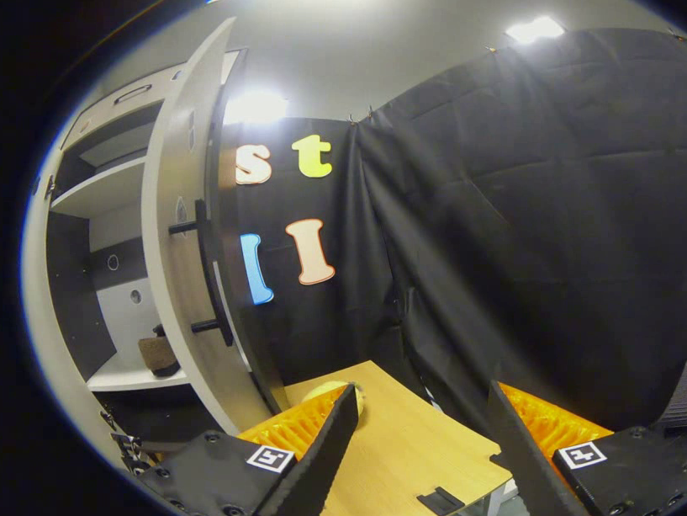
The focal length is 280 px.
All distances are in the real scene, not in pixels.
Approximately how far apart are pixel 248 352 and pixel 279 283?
0.679m

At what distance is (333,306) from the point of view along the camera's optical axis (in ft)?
3.921

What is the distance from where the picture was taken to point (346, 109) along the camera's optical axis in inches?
59.98

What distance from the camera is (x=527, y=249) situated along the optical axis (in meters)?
0.607

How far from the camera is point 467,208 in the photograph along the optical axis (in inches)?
30.78

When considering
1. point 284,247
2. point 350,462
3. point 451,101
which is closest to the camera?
point 350,462

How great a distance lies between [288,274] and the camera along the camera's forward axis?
1109mm

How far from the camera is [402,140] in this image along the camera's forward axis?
41.76 inches

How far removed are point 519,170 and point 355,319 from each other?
98.0 cm

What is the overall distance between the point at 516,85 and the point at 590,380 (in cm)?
106.4

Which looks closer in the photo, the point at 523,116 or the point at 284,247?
the point at 523,116

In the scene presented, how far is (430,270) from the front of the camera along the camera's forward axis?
972 mm

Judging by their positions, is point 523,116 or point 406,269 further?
point 406,269

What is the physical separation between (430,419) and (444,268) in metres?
0.585

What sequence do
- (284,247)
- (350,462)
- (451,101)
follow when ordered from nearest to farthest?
(350,462) → (451,101) → (284,247)

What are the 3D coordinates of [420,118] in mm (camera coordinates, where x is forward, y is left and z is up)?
(970, -278, 680)

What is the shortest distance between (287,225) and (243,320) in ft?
2.516

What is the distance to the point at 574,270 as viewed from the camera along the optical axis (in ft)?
1.589

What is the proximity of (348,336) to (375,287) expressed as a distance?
288 mm

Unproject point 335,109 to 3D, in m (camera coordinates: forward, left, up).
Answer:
(1.505, 0.124, 1.080)

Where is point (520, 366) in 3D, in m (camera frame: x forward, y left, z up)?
(0.627, -0.523, -0.381)

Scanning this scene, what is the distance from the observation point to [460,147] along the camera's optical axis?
79.8 cm

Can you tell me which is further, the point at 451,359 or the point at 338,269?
the point at 338,269
